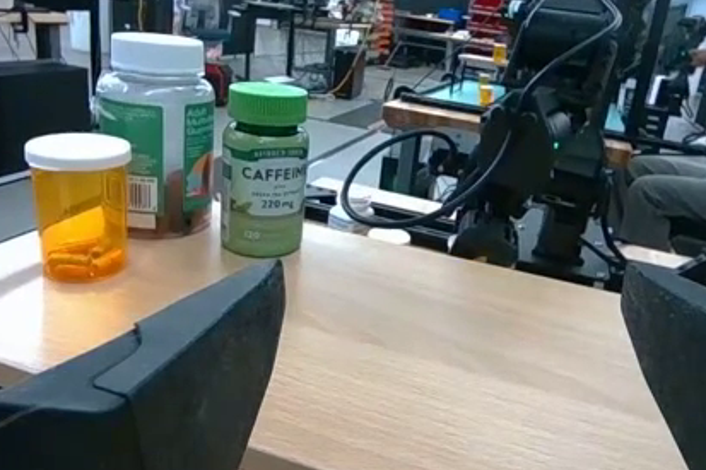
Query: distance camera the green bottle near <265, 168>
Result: Approx. 0.309 m.
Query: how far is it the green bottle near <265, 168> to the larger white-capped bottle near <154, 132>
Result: Approx. 0.064 m.
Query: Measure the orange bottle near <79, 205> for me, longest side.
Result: Approx. 0.075 m.
